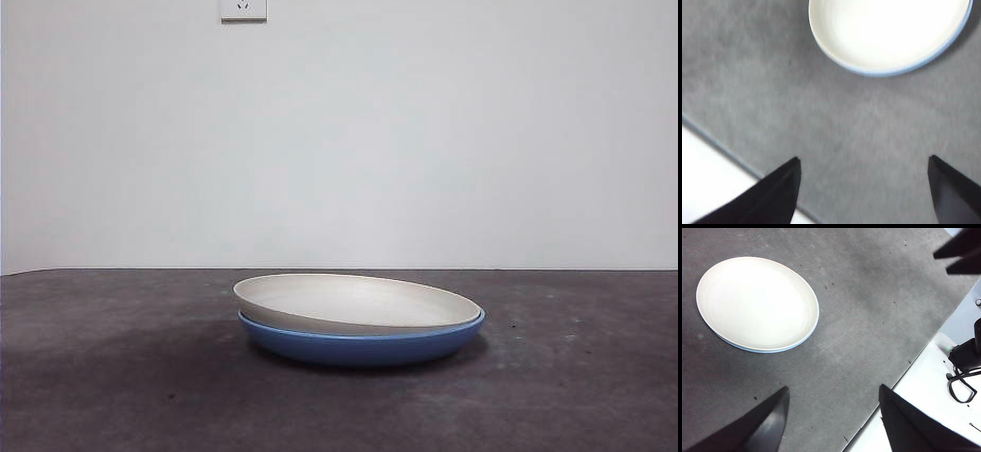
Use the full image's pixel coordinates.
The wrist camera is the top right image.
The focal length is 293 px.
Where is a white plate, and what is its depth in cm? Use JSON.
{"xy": [890, 1], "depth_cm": 38.6}
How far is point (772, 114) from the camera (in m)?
0.41
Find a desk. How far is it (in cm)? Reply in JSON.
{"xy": [865, 128], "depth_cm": 35.3}
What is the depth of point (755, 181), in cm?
38.3
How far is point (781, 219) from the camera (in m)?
0.10
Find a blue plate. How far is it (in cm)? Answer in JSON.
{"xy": [961, 28], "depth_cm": 32.3}
